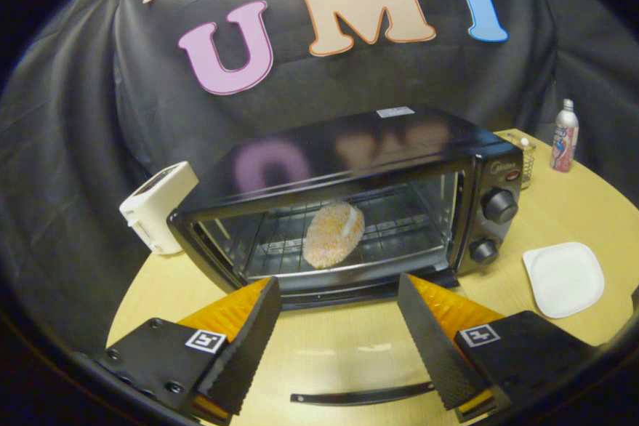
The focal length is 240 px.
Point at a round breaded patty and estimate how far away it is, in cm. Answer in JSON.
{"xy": [333, 234], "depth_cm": 23.8}
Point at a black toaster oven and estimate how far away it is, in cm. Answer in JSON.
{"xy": [379, 150], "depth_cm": 20.7}
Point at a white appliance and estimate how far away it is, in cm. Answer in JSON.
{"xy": [158, 208], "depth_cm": 37.1}
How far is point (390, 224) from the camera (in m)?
0.329
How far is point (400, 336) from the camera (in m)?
0.214
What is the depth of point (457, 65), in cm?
53.0
